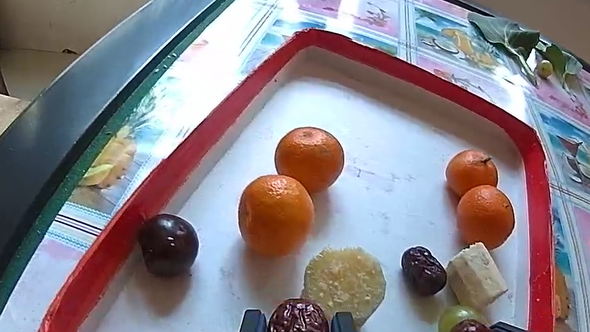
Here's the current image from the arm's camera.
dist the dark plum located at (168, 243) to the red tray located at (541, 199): 21.7 cm.
